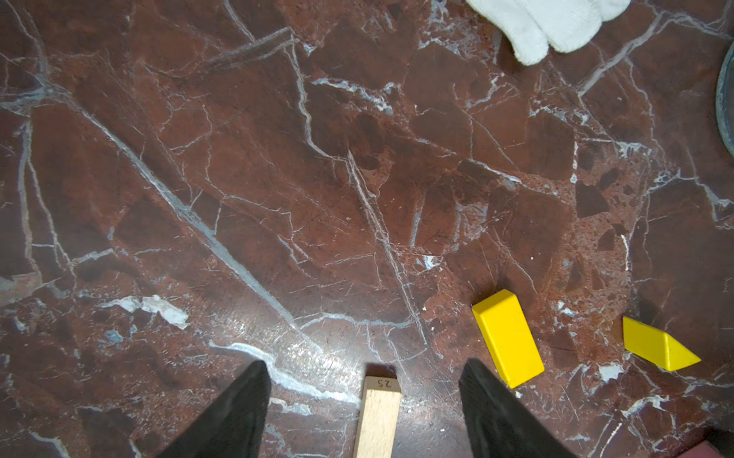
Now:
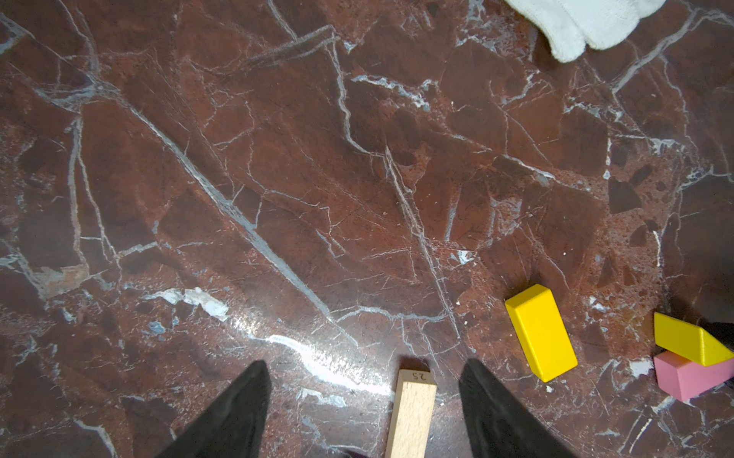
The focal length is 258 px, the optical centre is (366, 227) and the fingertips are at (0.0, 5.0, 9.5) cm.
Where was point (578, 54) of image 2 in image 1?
[541, 56]
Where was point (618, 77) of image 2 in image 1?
[584, 80]
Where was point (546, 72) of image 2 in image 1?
[511, 75]
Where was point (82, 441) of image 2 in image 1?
[37, 453]
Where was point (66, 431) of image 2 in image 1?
[21, 443]
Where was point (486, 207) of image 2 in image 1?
[451, 212]
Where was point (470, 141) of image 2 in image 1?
[434, 145]
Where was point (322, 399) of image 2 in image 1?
[286, 407]
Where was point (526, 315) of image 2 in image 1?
[492, 321]
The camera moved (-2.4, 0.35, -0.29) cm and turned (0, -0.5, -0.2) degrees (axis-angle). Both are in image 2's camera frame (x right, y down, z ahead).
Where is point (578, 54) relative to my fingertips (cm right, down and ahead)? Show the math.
In image 1: (541, 56)
Lens distortion: small
Corrected for the turn = (541, 56) rotated by (0, 0.5, 0.2) degrees = (545, 56)
Shift in x = 545 - 578 = -33 px
Pixels from centre = 545 - 366 = 179 px
Depth = (focal length × move right - pixels from centre × move ahead) / shift = (258 × (-2.4) - 179 × (-0.29)) / (-33) = (-619.2 - (-51.91)) / (-33) = -567.29 / (-33) = 17.2 cm
Right of the camera ≈ 14.2 cm
Down from the camera ≈ -10.9 cm
Offset = (right, down, depth) - fingertips = (14.2, -10.9, 17.2) - (0.0, 5.0, 9.5) = (14.2, -15.9, 7.7) cm
Between the fingers? no
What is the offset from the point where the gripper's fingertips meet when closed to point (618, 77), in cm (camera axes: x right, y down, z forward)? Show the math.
In image 1: (584, 80)
Lens distortion: small
Corrected for the turn = (584, 80) rotated by (0, 0.5, 0.2) degrees = (588, 80)
Shift in x = 588 - 618 = -30 px
Pixels from centre = 588 - 366 = 222 px
Depth = (focal length × move right - pixels from centre × move ahead) / shift = (258 × (-2.4) - 222 × (-0.29)) / (-30) = (-619.2 - (-64.38)) / (-30) = -554.82 / (-30) = 18.5 cm
Right of the camera ≈ 18.2 cm
Down from the camera ≈ -10.2 cm
Offset = (right, down, depth) - fingertips = (18.2, -10.2, 18.5) - (0.0, 5.0, 9.5) = (18.2, -15.2, 9.0) cm
Between the fingers? no
